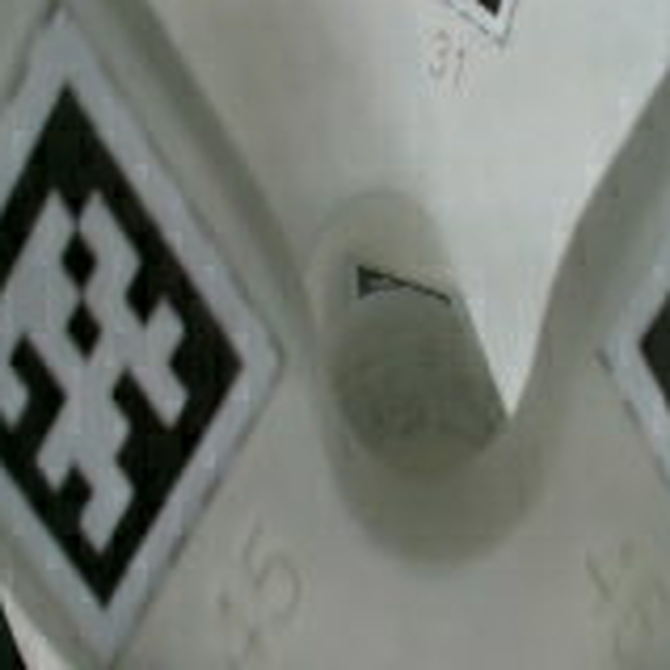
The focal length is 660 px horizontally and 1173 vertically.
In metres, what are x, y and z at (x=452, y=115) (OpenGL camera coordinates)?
(0.030, 0.031, -0.168)

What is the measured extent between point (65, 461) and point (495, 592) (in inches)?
1.61

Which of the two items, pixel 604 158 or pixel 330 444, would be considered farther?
pixel 604 158

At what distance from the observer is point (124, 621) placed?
66 mm

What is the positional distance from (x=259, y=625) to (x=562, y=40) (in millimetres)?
131

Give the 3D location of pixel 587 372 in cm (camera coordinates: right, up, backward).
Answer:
(2.3, -0.2, -5.8)

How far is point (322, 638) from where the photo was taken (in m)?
0.066

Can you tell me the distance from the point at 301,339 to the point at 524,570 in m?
0.025

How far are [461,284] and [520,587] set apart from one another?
11.4cm

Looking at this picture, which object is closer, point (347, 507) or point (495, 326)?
point (347, 507)

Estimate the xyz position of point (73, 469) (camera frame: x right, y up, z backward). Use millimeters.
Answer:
(-24, -7, -63)

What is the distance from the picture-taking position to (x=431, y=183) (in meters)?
0.171

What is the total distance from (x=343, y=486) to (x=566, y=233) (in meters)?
0.126

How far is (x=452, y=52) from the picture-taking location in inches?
6.50

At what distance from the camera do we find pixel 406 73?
16.6 centimetres

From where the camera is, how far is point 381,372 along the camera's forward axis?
3.73 inches

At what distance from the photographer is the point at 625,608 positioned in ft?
0.205

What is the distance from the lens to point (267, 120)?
0.168m

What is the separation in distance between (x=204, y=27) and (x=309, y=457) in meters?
0.117

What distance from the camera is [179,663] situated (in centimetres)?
6.7

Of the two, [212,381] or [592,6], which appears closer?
[212,381]
